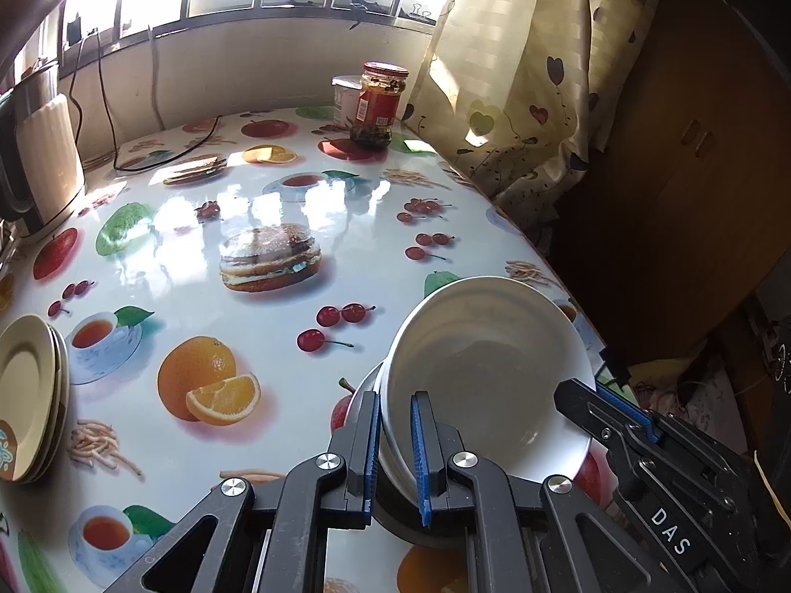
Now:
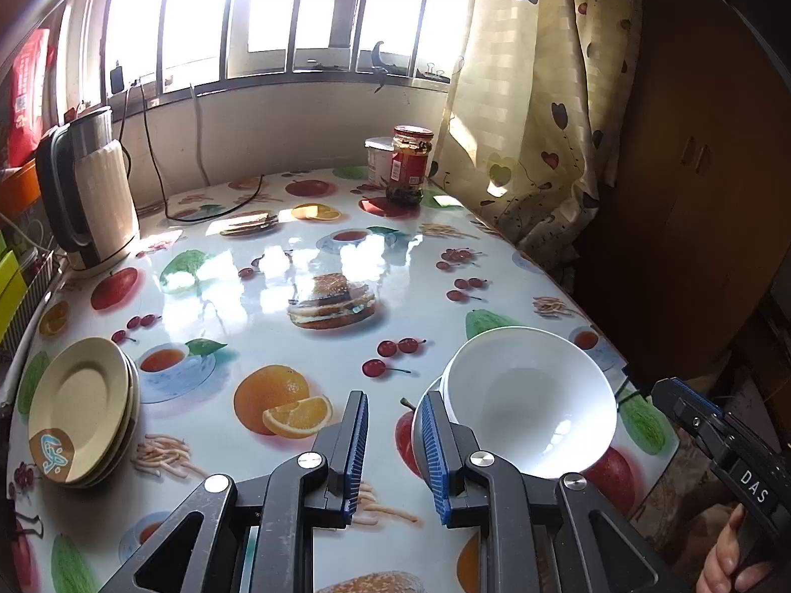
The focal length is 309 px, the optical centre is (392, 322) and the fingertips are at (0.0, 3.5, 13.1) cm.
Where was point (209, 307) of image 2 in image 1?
[140, 268]
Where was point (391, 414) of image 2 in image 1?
[327, 398]
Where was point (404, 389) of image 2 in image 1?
[344, 367]
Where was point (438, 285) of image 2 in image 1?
[396, 240]
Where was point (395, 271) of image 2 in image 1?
[348, 222]
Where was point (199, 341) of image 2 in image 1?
[127, 310]
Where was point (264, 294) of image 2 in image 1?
[198, 251]
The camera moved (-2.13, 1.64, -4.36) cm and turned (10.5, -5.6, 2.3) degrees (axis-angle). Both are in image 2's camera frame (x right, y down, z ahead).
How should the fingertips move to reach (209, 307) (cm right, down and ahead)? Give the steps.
In image 1: (140, 268)
Lens distortion: too large to triangulate
Estimated depth ≈ 28.5 cm
Right of the camera ≈ -19.4 cm
Down from the camera ≈ -1.7 cm
From the fingertips = (right, down, depth) - fingertips = (-19.4, -1.7, 28.5) - (0.0, 3.5, 13.1) = (-19.4, -5.2, 15.4) cm
If I closed now, would that point be between the fingertips? no
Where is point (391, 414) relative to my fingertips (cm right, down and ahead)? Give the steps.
In image 1: (327, 398)
Lens distortion: small
With the camera's turn undone = (327, 398) rotated by (-10.5, 5.6, -2.3) degrees = (359, 462)
Parallax in y = 462 - 414 = 48 px
Pixels from centre = 462 - 322 = 140 px
Depth = (focal length * move down - pixels from centre * move ahead) / parallax = (309 * 1.64 - 140 * (-4.36)) / 48 = (506.76 - (-610.4)) / 48 = 1117.16 / 48 = 23.3 cm
Right of the camera ≈ -0.1 cm
Down from the camera ≈ 7.1 cm
From the fingertips = (right, down, depth) - fingertips = (-0.1, 7.1, 23.3) - (0.0, 3.5, 13.1) = (-0.1, 3.6, 10.2) cm
If I closed now, would that point be between the fingertips? no
